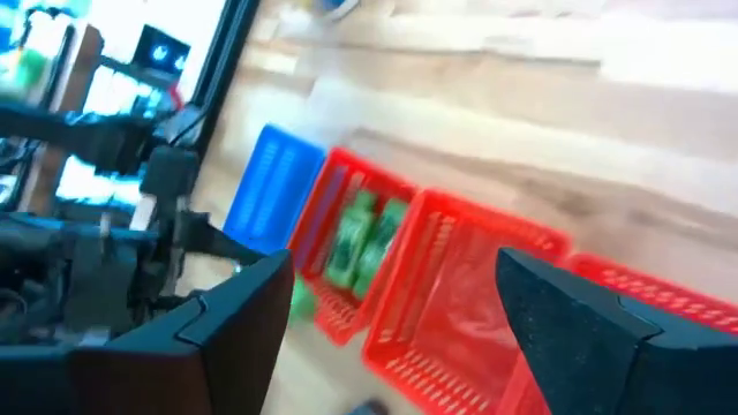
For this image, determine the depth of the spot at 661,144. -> 25.7 cm.
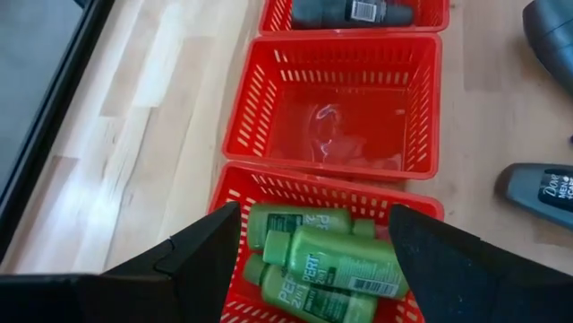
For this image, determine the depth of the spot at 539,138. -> 22.5 cm.
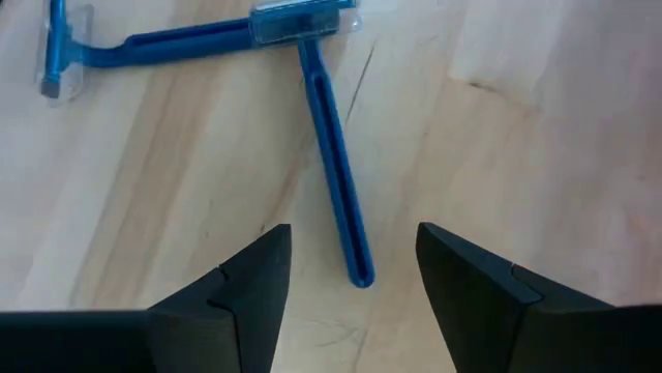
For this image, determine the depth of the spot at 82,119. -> 13.6 cm.
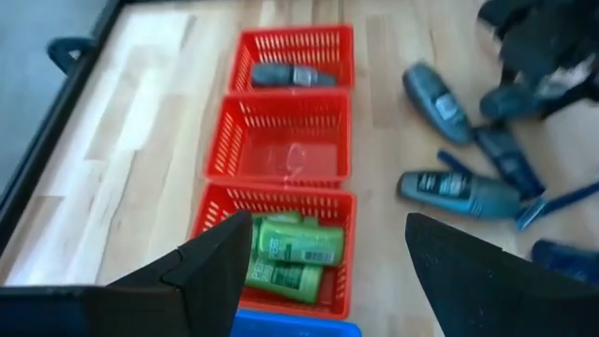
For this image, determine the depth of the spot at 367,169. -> 36.5 cm.
